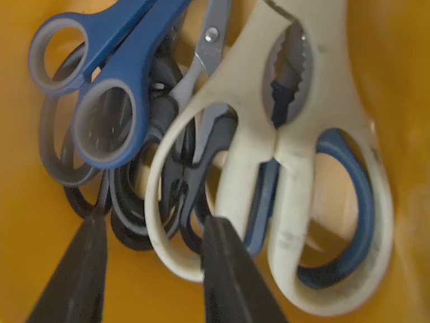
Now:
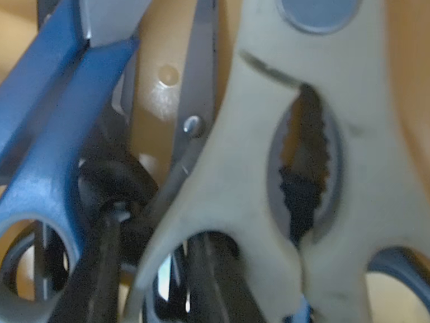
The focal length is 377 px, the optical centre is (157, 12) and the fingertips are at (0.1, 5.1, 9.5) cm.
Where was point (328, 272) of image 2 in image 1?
[291, 138]
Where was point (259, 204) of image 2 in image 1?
[256, 87]
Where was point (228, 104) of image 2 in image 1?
[249, 25]
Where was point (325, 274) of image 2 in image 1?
[289, 139]
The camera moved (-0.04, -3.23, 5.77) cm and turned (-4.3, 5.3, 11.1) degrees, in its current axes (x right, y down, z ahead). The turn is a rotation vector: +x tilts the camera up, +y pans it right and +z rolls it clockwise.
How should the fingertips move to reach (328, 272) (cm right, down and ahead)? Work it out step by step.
Same point in image 1: (291, 138)
Lens distortion: small
Without the rotation = (291, 138) rotated by (4.3, -5.3, -11.1) degrees = (269, 81)
Shift in y = 81 − 272 = -191 px
Pixels from centre = 81 − 12 = 69 px
Depth = (focal length × move down − pixels from centre × move ahead) / shift = (377 × (-3.23) − 69 × 5.77) / (-191) = (-1217.71 − 398.13) / (-191) = -1615.84 / (-191) = 8.5 cm
Right of the camera ≈ 3.9 cm
Down from the camera ≈ 5.4 cm
Offset = (right, down, depth) − fingertips = (3.9, 5.4, 8.5) − (0.1, 5.1, 9.5) = (3.8, 0.3, -1.0) cm
Is that point where the fingertips would close? maybe
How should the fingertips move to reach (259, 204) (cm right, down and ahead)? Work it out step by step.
Same point in image 1: (256, 87)
Lens distortion: small
Without the rotation = (256, 87) rotated by (4.3, -5.3, -11.1) degrees = (228, 40)
Shift in y = 40 − 204 = -164 px
Pixels from centre = 40 − 12 = 28 px
Depth = (focal length × move down − pixels from centre × move ahead) / shift = (377 × (-3.23) − 28 × 5.77) / (-164) = (-1217.71 − 161.56) / (-164) = -1379.27 / (-164) = 8.4 cm
Right of the camera ≈ 2.3 cm
Down from the camera ≈ 4.0 cm
Offset = (right, down, depth) − fingertips = (2.3, 4.0, 8.4) − (0.1, 5.1, 9.5) = (2.2, -1.1, -1.1) cm
Is that point where the fingertips would close? maybe
